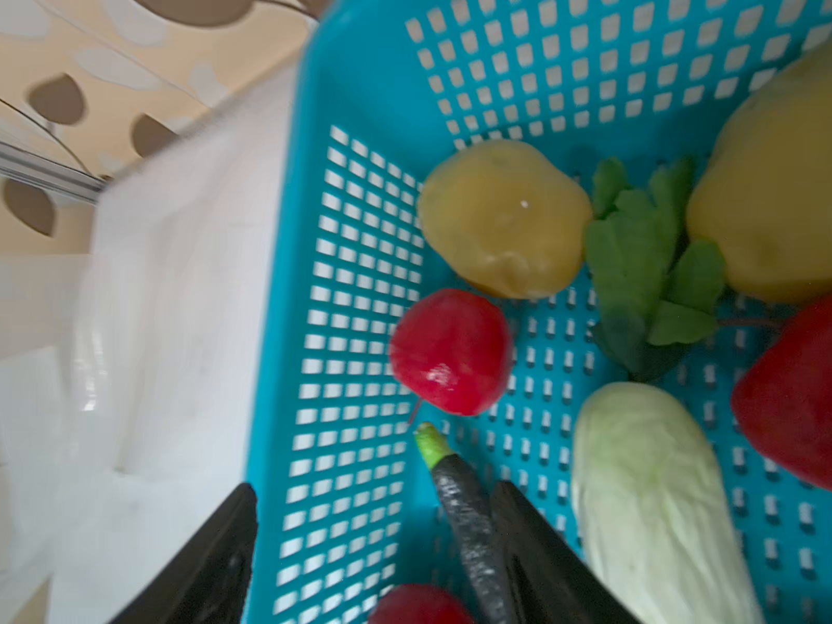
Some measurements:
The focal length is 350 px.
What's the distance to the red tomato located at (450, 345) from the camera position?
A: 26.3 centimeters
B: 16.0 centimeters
B: 16.0 centimeters
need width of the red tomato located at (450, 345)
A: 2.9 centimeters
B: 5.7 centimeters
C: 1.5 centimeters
B: 5.7 centimeters
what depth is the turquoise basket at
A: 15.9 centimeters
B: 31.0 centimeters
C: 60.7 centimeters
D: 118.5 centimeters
A: 15.9 centimeters
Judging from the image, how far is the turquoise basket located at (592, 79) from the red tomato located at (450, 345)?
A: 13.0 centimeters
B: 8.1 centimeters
A: 13.0 centimeters
